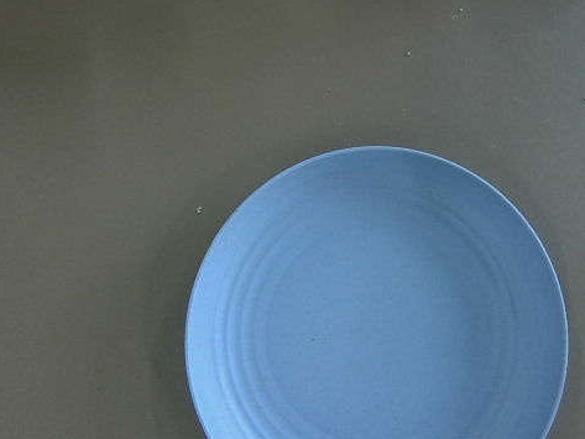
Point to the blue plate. (376, 324)
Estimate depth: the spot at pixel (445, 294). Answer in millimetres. Roughly 355 millimeters from the viewpoint.
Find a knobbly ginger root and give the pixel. This image doesn't seem to have a knobbly ginger root in it.
